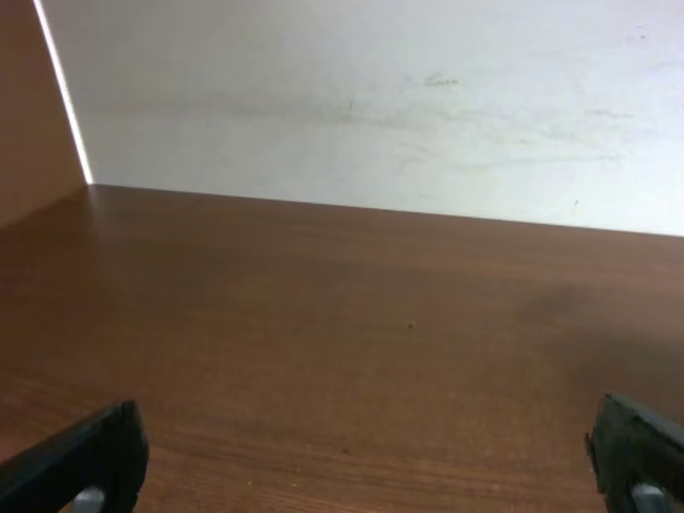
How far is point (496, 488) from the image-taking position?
0.268 m

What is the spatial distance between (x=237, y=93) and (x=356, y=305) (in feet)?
1.169

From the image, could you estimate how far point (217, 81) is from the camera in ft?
2.050

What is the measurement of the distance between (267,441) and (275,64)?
46.6 centimetres

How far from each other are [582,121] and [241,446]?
50.7 centimetres

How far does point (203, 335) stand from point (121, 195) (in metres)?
0.403

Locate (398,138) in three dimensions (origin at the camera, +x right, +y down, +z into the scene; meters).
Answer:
(0.074, -0.153, 0.599)

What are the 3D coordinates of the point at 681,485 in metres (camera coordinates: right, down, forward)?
(0.051, 0.034, 0.065)

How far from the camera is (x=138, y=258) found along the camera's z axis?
0.537 meters

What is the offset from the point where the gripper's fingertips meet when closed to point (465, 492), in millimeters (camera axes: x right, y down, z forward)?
(67, 105, 172)

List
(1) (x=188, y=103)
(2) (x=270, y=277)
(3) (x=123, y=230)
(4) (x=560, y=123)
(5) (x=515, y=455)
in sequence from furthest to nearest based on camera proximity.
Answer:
(1) (x=188, y=103), (3) (x=123, y=230), (4) (x=560, y=123), (2) (x=270, y=277), (5) (x=515, y=455)

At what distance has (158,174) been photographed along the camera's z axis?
721mm

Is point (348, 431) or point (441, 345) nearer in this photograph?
point (348, 431)

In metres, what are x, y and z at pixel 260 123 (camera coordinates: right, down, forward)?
(-0.110, -0.181, 0.639)

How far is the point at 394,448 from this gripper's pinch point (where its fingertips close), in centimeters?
22.2

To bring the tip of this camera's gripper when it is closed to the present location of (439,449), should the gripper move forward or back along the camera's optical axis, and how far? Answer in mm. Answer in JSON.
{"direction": "forward", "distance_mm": 198}

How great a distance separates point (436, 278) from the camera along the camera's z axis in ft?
1.575

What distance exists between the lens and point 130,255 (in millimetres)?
545

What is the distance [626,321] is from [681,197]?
253 millimetres

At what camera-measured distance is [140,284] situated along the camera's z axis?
489mm

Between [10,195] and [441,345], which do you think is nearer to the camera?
[441,345]

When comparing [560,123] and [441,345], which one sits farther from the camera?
[560,123]

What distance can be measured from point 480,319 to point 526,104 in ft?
0.941

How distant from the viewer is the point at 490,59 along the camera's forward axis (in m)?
0.526

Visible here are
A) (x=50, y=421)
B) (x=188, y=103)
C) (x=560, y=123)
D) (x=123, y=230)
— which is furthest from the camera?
(x=188, y=103)

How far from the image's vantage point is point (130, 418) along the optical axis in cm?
9.4

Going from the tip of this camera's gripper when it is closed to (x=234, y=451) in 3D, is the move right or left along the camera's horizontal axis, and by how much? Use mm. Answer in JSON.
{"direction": "left", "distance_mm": 74}
